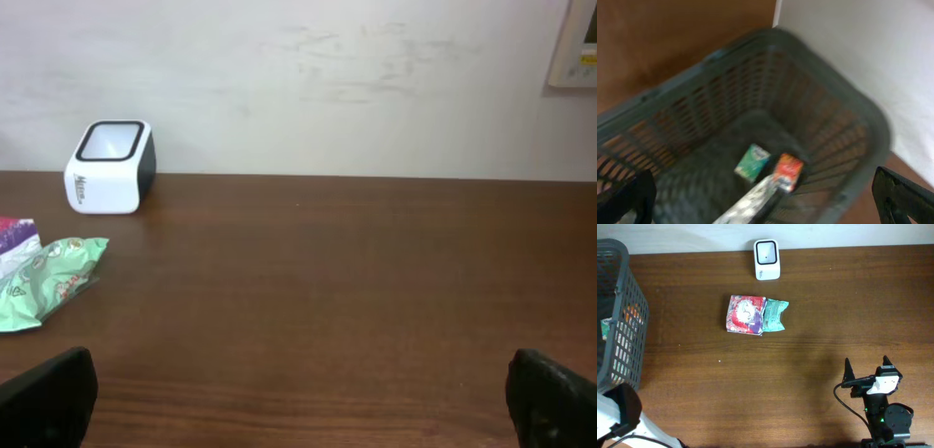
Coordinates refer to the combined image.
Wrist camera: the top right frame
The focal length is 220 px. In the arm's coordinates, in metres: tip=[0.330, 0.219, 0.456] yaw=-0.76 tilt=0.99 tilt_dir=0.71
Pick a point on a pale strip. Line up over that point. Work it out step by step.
Pale strip: at (744, 207)
Where the gripper would land: (733, 219)
Error right in the picture ≈ 0.020 m
Error up in the picture ≈ 0.020 m
Picture right, in the arm's axes = (cos(yaw), sin(yaw)) = (cos(-0.76), sin(-0.76)) = (0.725, -0.689)
Picture up, in the arm's axes = (-sin(yaw), cos(yaw)) = (0.689, 0.725)
Move = error right * picture right + error up * picture up = 0.020 * (0.725, -0.689) + 0.020 * (0.689, 0.725) = (0.028, 0.001) m
Target = tip + move = (0.330, 0.219) + (0.028, 0.001) = (0.358, 0.220) m
Length of the move = sqrt(0.028^2 + 0.001^2) = 0.028 m
Lined up before the move (within 0.02 m)? 0.028 >= 0.02, so no
